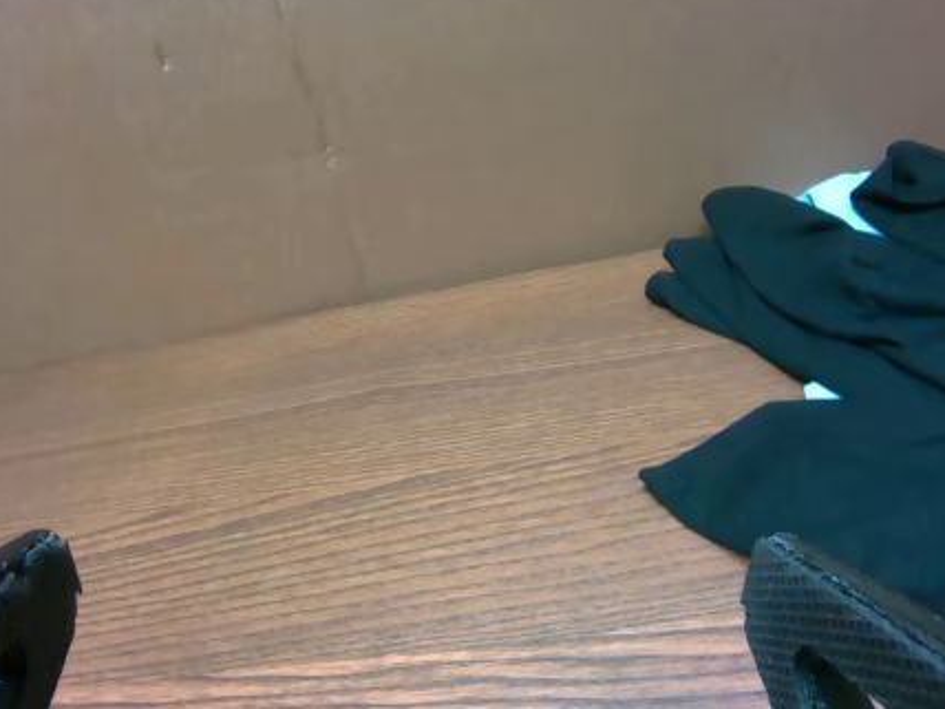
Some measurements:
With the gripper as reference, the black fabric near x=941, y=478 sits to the right.
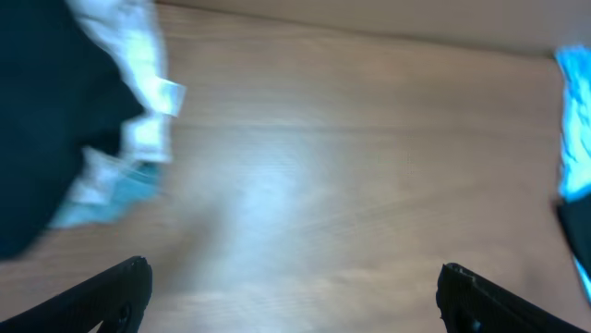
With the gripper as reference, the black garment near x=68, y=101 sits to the left.
